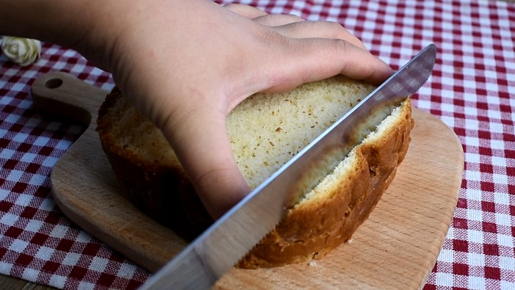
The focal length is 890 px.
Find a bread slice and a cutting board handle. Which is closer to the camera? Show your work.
Bread slice: pixel (263, 157), depth ~ 51.0 cm
Cutting board handle: pixel (67, 97), depth ~ 62.2 cm
Comparison: 51.0 < 62.2
Closer to the camera: bread slice
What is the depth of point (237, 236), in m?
0.46
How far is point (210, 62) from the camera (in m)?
0.46
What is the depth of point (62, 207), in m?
0.55
